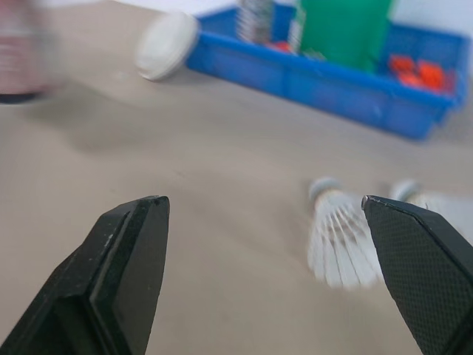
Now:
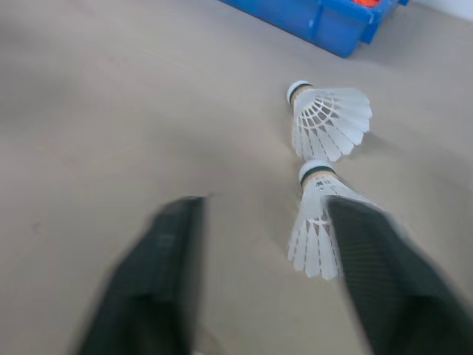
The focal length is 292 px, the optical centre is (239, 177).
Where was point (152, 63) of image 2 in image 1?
[225, 172]
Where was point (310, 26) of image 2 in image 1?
[376, 113]
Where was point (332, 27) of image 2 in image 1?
[403, 114]
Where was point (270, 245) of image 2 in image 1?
out of view
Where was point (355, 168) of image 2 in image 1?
out of view
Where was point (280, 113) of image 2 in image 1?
hidden
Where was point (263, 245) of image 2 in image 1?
out of view
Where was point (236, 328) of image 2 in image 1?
out of view
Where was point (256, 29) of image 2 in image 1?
[316, 121]
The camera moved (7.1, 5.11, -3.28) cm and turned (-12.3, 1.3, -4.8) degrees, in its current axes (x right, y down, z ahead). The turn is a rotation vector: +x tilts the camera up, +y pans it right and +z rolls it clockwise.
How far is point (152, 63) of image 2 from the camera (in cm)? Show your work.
In image 1: (225, 172)
Lens distortion: small
Without the rotation = (225, 172) rotated by (12.3, -1.3, 4.8) degrees = (221, 107)
Shift in x = 221 − 152 = 69 px
Pixels from centre = 221 − 239 = -18 px
Depth = (focal length × move right − pixels from centre × move ahead) / shift = (292 × 7.1 − (-18) × (-3.28)) / 69 = (2073.2 − 59.04) / 69 = 2014.16 / 69 = 29.2 cm
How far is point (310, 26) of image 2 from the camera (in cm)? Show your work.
In image 1: (376, 113)
Lens distortion: small
Without the rotation = (376, 113) rotated by (12.3, -1.3, 4.8) degrees = (385, 57)
Shift in x = 385 − 310 = 75 px
Pixels from centre = 385 − 239 = 146 px
Depth = (focal length × move right − pixels from centre × move ahead) / shift = (292 × 7.1 − 146 × (-3.28)) / 75 = (2073.2 − (-478.88)) / 75 = 2552.08 / 75 = 34.0 cm
